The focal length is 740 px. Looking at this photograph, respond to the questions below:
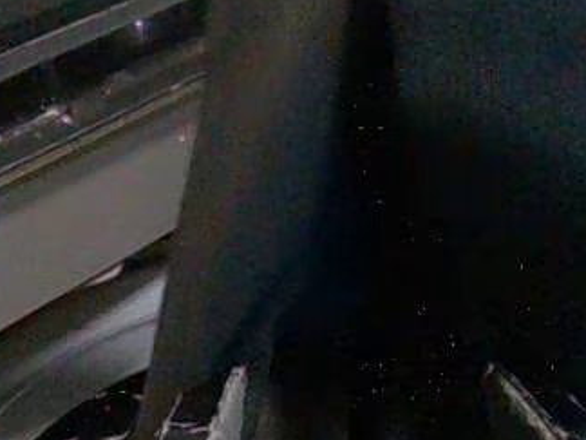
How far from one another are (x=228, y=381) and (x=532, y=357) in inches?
1.73

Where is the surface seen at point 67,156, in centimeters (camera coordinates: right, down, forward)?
(-8.5, -2.4, 27.9)

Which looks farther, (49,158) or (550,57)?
(49,158)

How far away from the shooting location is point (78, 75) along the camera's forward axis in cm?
28.3

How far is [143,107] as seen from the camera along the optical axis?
0.964 feet

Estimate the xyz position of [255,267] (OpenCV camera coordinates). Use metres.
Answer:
(-0.006, 0.007, 0.109)

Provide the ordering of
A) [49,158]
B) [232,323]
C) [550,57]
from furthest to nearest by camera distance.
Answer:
1. [49,158]
2. [232,323]
3. [550,57]

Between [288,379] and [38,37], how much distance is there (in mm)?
194

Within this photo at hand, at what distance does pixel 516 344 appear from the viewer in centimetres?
10.5

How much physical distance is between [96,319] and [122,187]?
0.389ft

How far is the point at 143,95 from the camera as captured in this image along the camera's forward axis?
29.4 cm

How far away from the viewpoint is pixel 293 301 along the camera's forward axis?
0.112 meters

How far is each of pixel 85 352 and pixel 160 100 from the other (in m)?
0.169

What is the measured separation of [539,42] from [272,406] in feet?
0.214

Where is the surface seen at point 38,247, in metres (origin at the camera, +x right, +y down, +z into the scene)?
(-0.099, 0.011, 0.286)

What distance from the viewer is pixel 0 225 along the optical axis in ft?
0.887

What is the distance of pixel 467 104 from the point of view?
0.094m

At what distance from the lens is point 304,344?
114 millimetres

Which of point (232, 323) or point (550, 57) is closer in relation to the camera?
point (550, 57)

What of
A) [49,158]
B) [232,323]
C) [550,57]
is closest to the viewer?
[550,57]

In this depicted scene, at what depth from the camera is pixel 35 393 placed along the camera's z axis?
0.383 metres

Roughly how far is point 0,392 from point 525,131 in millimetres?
340
